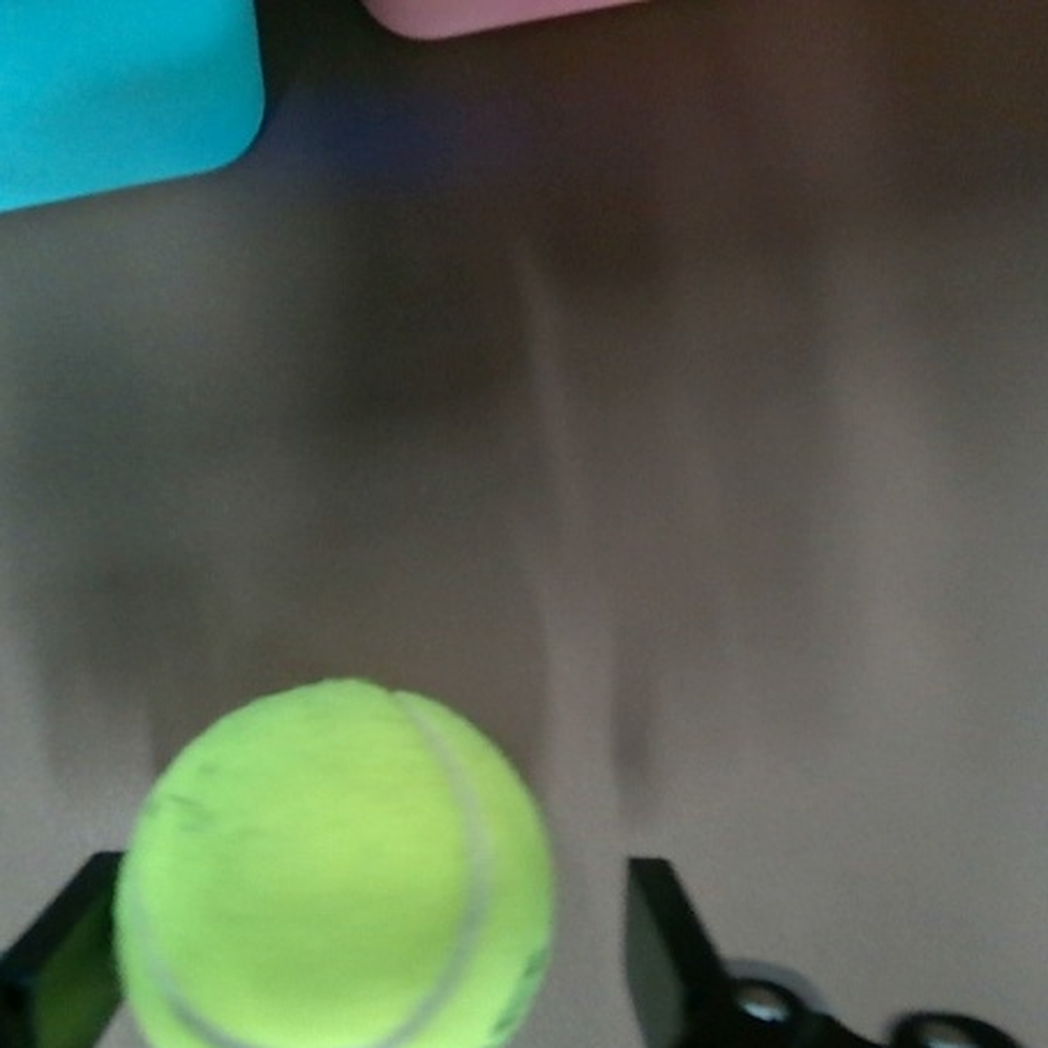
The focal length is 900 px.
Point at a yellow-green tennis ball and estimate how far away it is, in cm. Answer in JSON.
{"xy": [333, 894], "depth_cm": 11.9}
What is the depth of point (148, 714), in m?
0.169
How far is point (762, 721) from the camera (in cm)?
17.7
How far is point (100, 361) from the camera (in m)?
0.163
